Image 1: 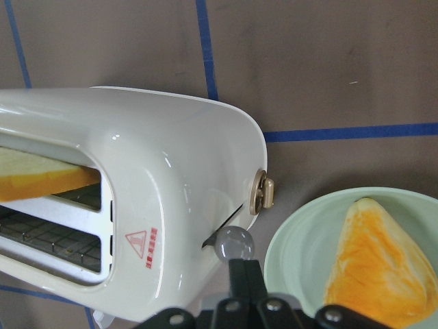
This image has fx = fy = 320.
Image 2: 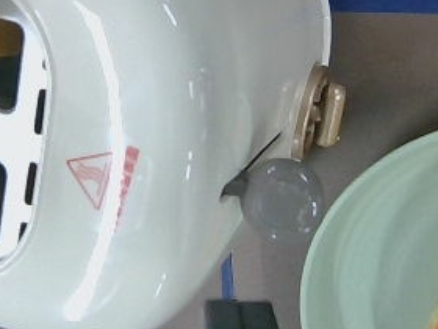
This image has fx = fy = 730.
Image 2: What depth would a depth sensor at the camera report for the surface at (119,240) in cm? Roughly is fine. 20 centimetres
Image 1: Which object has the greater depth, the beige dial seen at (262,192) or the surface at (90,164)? the beige dial seen at (262,192)
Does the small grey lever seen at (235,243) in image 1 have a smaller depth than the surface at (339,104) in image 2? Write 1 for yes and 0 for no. 1
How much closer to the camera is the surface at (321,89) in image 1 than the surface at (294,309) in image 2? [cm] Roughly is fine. 11 centimetres
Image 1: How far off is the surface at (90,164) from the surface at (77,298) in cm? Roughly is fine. 9 centimetres
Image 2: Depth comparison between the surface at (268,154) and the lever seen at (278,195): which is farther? the surface at (268,154)
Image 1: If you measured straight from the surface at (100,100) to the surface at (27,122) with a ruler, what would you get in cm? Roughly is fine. 5 centimetres
